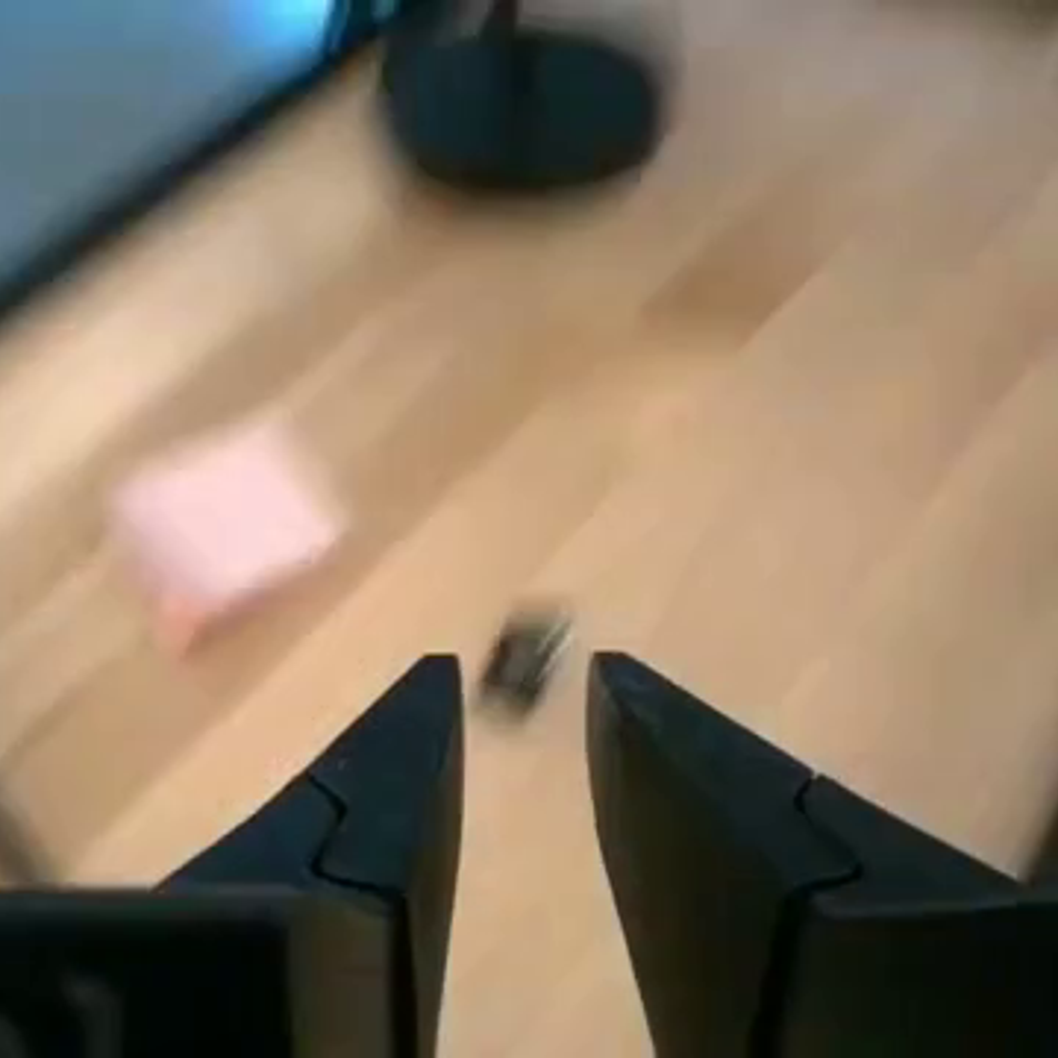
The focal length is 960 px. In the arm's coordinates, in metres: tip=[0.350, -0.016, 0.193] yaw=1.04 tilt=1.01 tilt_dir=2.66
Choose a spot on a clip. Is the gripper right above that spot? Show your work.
Clip: at (527, 653)
Spot straight below the gripper: (501, 1042)
Error right in the picture ~ 0.016 m
Error up in the picture ~ 0.119 m
Picture right, in the arm's axes = (cos(yaw), sin(yaw)) = (cos(1.04), sin(1.04)) = (0.506, 0.862)
Picture up, in the arm's axes = (-sin(yaw), cos(yaw)) = (-0.862, 0.506)
Move = error right * picture right + error up * picture up = 0.016 * (0.506, 0.862) + 0.119 * (-0.862, 0.506) = (-0.094, 0.074) m
Target = tip + move = (0.350, -0.016) + (-0.094, 0.074) = (0.256, 0.058) m
Distance to move = sqrt((-0.094)**2 + 0.074**2) = 0.120 m
Lined up (within 0.02 m)? 0.120 >= 0.02, so no
